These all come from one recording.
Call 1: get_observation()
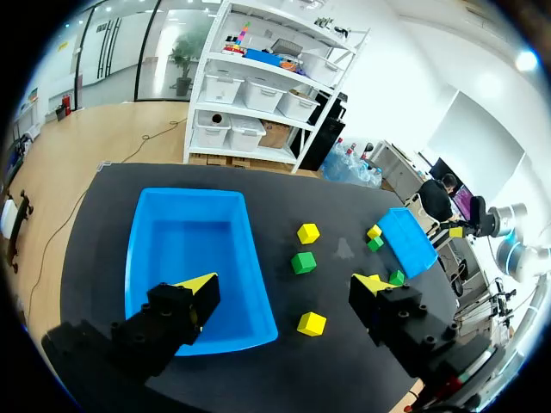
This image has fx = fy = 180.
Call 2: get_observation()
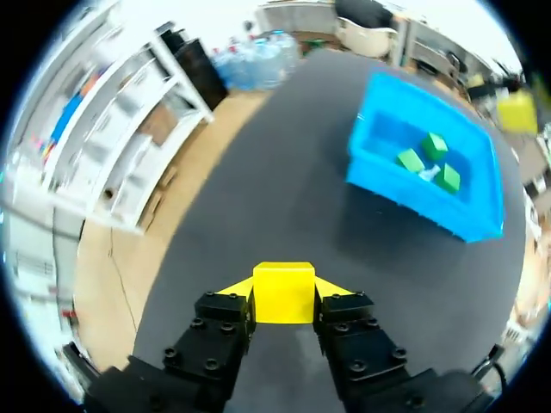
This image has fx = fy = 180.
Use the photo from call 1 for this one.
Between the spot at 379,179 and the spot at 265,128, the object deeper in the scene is the spot at 379,179.
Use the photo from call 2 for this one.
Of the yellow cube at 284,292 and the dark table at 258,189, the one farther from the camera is the dark table.
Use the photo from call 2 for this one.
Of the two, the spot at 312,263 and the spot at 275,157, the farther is the spot at 275,157.
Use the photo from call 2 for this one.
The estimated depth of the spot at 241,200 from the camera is 0.8 ft.
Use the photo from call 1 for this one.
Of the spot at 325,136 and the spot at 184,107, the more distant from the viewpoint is the spot at 184,107.
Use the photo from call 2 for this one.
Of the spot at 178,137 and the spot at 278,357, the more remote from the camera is the spot at 178,137.
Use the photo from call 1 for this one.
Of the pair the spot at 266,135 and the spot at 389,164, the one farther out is the spot at 389,164.
